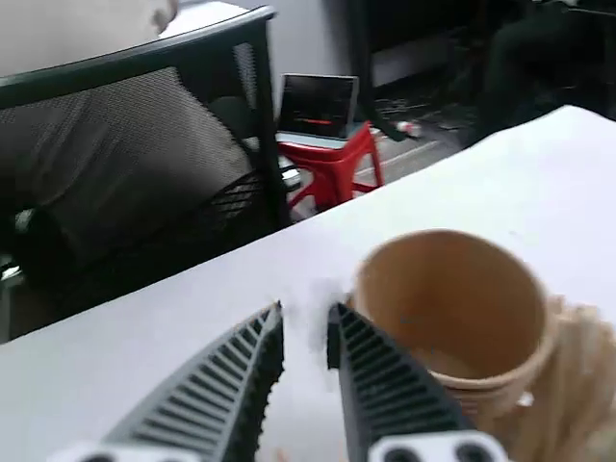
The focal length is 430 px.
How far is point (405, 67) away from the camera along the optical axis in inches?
95.49

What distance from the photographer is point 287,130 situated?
1.387 meters

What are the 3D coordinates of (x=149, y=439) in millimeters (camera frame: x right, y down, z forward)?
(-29, 38, 80)

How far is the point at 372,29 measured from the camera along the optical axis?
215.6cm

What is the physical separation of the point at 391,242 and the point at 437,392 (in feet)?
0.342

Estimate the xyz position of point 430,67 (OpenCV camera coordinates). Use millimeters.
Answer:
(699, -943, 2503)

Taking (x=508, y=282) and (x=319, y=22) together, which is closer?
(x=508, y=282)

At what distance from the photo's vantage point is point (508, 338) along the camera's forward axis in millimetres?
187

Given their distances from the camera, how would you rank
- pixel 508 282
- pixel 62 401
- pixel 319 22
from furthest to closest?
1. pixel 319 22
2. pixel 62 401
3. pixel 508 282

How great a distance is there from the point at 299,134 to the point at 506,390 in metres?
1.277

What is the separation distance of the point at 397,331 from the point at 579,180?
413 millimetres

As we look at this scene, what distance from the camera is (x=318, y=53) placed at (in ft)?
7.165

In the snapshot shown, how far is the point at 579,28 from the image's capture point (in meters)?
1.473

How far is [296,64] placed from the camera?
7.081 feet

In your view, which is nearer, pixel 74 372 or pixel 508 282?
pixel 508 282

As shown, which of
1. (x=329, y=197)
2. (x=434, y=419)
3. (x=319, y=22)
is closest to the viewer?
(x=434, y=419)

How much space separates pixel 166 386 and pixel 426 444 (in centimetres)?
5.3

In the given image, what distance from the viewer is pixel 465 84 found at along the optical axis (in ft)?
7.564

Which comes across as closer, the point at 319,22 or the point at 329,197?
the point at 329,197

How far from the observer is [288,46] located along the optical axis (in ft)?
6.873

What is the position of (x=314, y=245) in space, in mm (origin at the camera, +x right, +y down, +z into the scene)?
(6, 16, 491)

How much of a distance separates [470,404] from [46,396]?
0.374 metres

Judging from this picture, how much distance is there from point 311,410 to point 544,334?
0.223 meters
